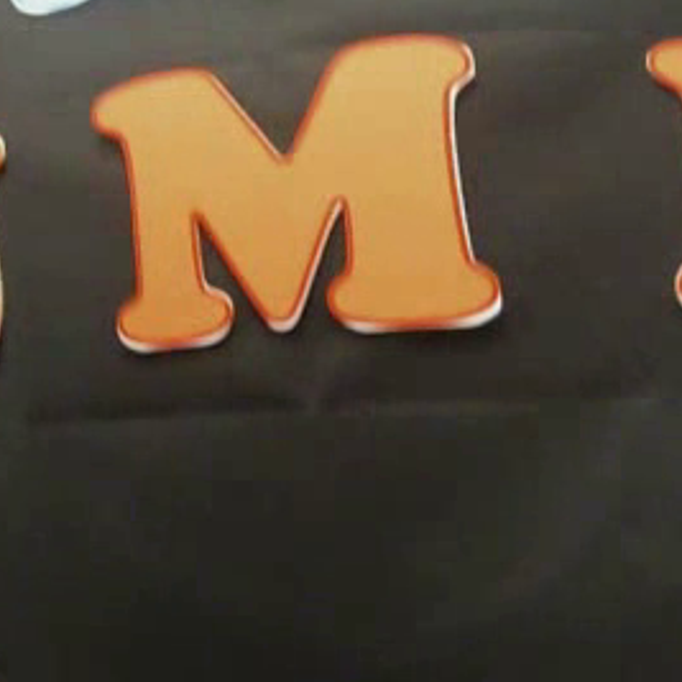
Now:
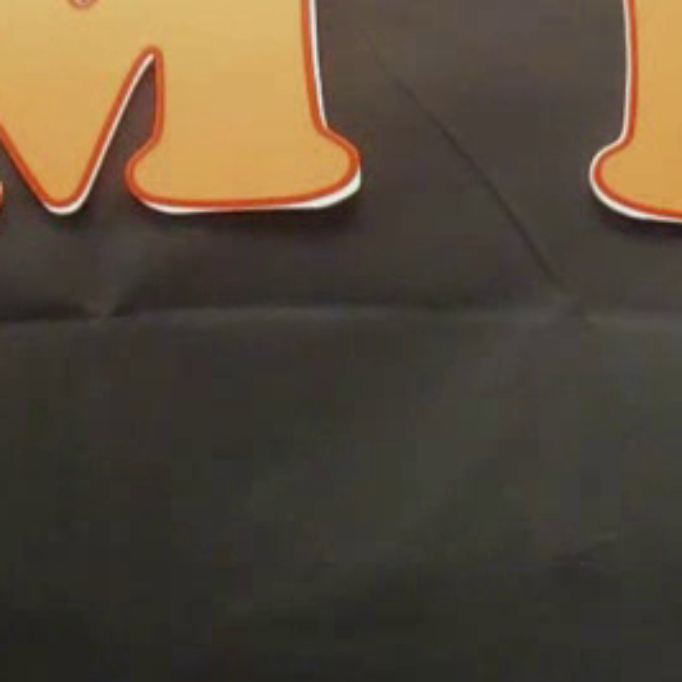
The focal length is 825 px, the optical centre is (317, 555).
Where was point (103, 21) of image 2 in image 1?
[300, 174]
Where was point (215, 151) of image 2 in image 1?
[393, 281]
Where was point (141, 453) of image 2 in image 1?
[346, 513]
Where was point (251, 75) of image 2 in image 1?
[415, 220]
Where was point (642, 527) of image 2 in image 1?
out of view
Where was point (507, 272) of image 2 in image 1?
[618, 368]
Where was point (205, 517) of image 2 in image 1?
[395, 563]
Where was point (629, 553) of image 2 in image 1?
out of view
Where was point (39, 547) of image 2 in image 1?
[262, 587]
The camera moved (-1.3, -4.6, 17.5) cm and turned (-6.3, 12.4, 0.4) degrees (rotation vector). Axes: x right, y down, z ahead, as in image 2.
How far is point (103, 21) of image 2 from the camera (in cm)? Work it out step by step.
Match in image 1: (300, 174)
Lens distortion: too large to triangulate
Depth by eye ≈ 43.7 cm
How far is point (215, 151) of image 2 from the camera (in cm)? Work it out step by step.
Match in image 1: (393, 281)
Lens distortion: too large to triangulate
Depth by eye ≈ 48.7 cm
